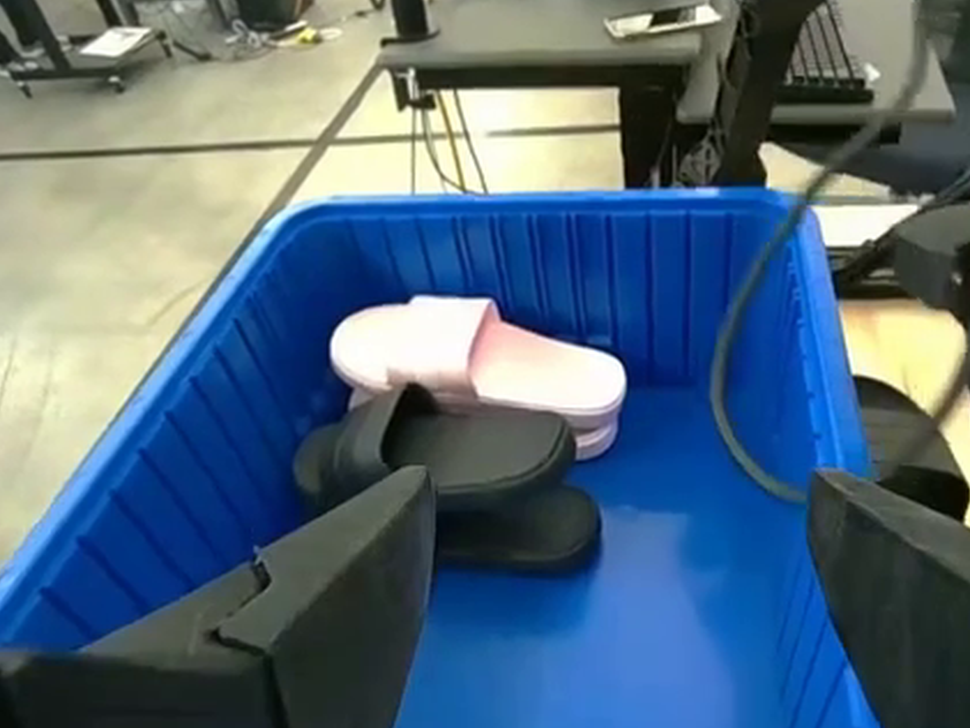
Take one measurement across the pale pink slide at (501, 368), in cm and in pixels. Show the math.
Physical size ≈ 25.0 cm
Endpoints: (344, 321), (620, 404)
Apparent size = √((620 − 344)² + (404 − 321)²) = 288 px
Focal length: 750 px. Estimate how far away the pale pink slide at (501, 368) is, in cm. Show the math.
Distance = focal length × physical size / apparent size = 750 × 25.0 / 288 = 65.1 cm
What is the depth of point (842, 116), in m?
0.95
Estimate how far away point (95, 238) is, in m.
2.77
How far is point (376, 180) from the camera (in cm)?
290.3
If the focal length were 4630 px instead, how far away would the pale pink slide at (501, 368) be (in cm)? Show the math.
Distance = focal length × physical size / apparent size = 4630 × 25.0 / 288 = 401.9 cm
